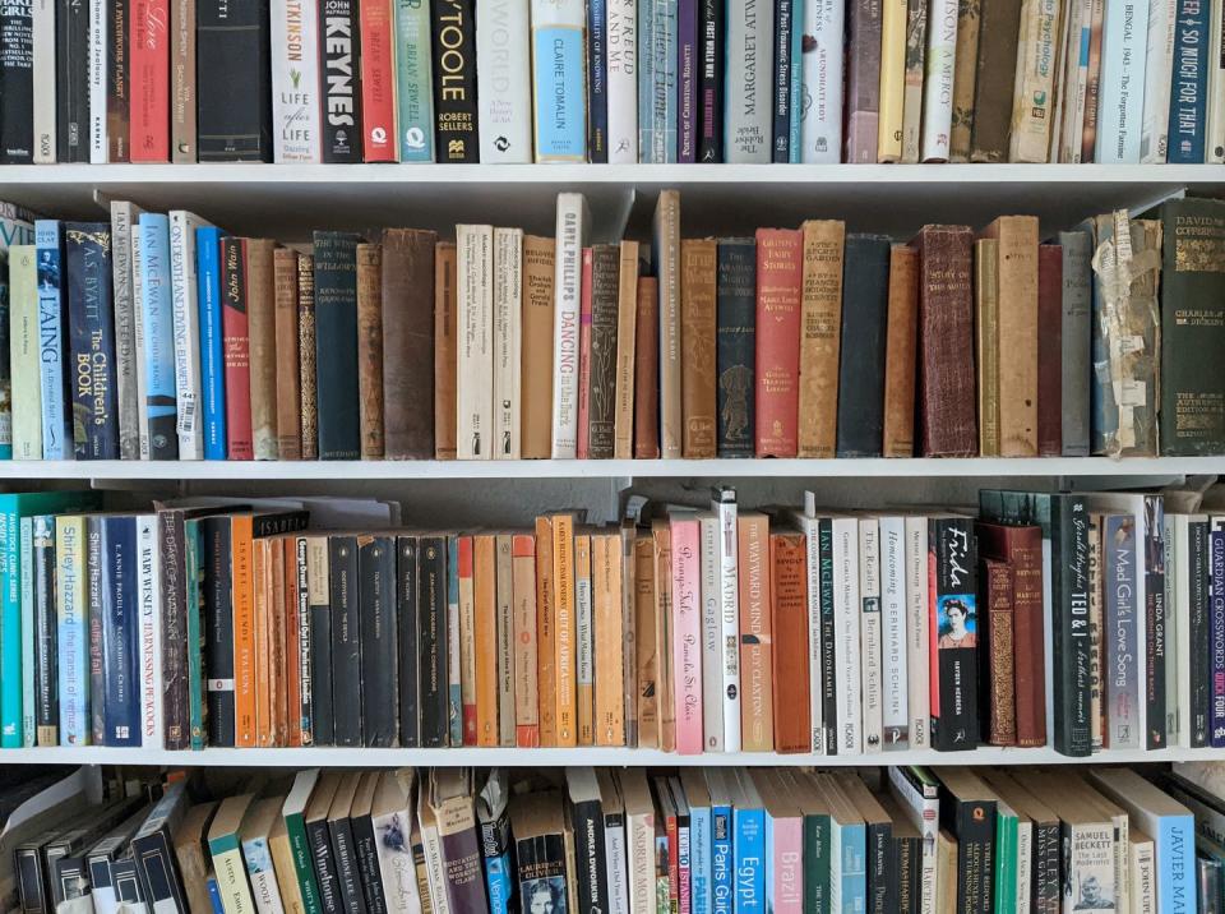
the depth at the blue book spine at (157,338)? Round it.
~71 centimeters

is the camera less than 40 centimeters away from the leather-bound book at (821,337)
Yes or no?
No

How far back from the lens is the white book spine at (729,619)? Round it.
~71 centimeters

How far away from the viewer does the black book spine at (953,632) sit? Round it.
~71 centimeters

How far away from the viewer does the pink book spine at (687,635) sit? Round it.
~72 centimeters

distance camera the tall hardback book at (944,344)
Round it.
~69 centimeters

